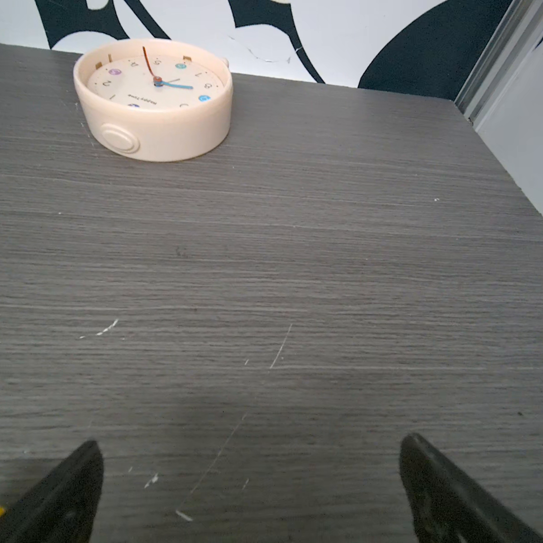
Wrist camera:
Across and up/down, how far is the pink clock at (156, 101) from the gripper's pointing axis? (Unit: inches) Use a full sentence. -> The in-plane displacement from the gripper axis to the pink clock at (156, 101) amounts to 3.0 in to the left and 3.6 in up.
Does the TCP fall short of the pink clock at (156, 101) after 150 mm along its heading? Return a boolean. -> true
